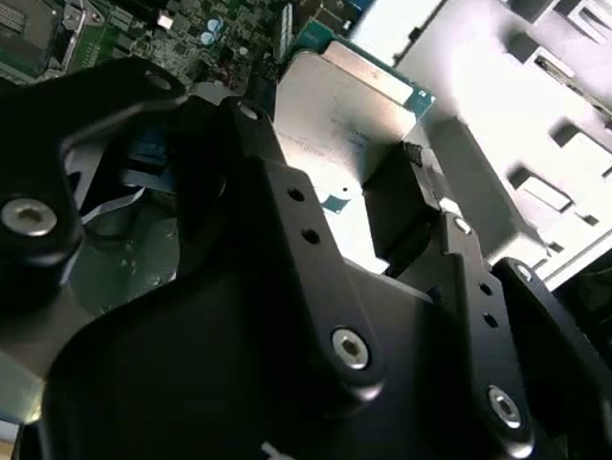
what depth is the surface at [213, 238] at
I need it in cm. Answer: 9.9 centimeters.
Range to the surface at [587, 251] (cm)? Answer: 46.1 centimeters.
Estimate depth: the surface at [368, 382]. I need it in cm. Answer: 6.6 centimeters.
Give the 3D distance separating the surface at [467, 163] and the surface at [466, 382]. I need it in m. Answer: 0.267 meters.
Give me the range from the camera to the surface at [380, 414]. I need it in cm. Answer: 7.1 centimeters.
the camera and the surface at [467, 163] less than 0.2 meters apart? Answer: No.
